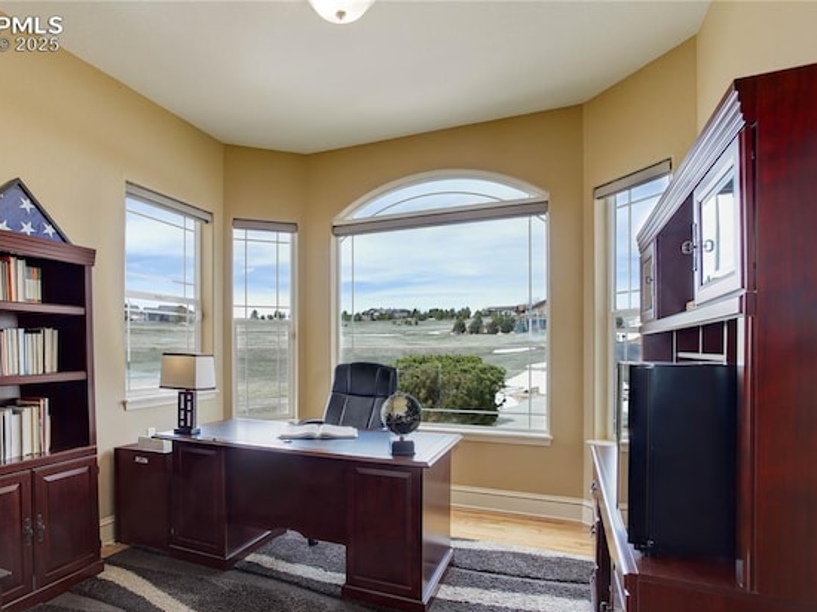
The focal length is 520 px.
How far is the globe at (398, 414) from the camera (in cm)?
259.8
